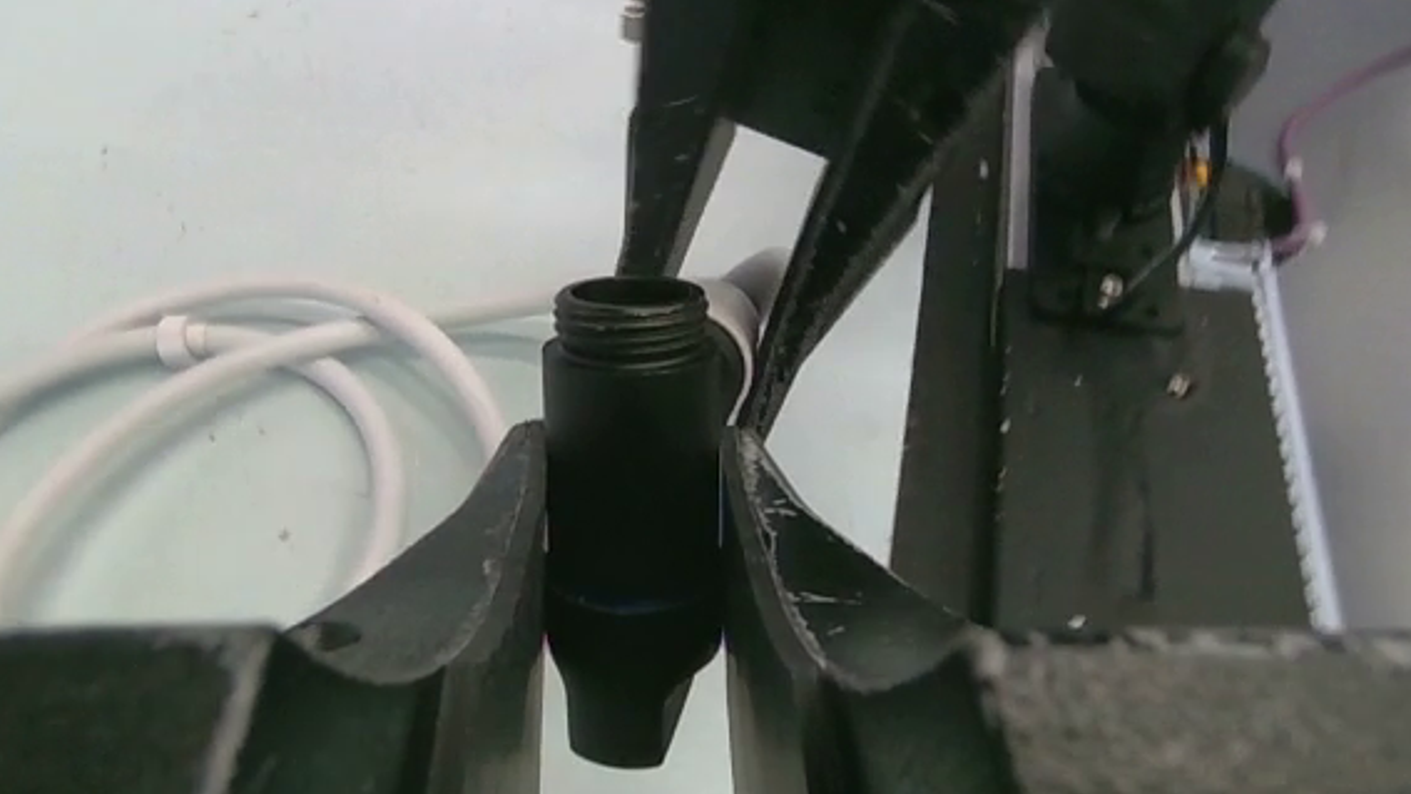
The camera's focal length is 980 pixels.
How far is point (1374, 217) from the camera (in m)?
0.511
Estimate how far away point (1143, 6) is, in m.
0.412
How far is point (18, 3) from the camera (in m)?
0.688
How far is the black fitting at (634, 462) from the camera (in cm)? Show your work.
Actual size ~ 6.7 cm
Endpoints: (634, 277), (634, 765)
Size in the image = 765 - 277 = 488 px
Depth = focal length * actual size / size in the image = 980 * 6.7 / 488 = 13.5 cm
